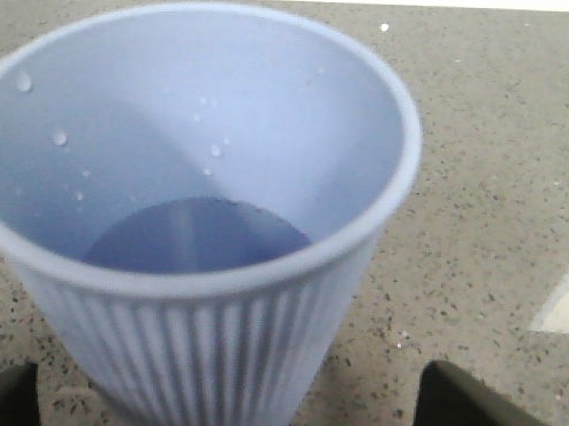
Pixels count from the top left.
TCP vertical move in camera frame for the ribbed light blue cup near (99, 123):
up
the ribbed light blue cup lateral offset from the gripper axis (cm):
left: 3.2
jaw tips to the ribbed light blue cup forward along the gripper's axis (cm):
3.6
